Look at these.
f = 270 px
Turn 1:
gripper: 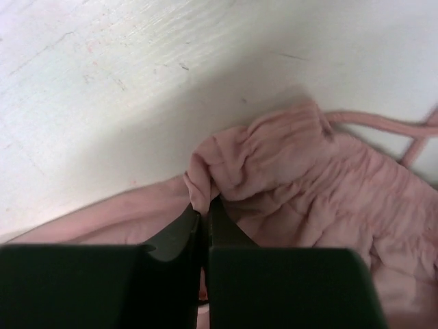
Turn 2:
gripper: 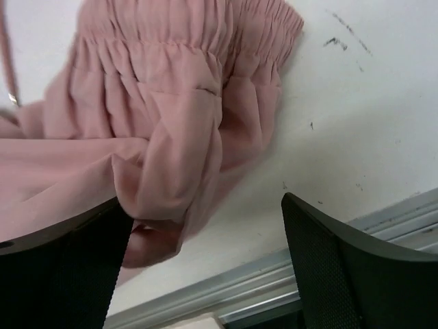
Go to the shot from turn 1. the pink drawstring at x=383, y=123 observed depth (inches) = 5
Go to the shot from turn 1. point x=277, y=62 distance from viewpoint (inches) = 4
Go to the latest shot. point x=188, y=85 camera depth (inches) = 5
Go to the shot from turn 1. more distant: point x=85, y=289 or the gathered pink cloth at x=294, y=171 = gathered pink cloth at x=294, y=171
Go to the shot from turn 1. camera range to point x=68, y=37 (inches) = 4
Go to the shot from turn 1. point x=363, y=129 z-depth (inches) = 5
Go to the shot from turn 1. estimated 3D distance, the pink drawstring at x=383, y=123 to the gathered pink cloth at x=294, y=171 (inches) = 2
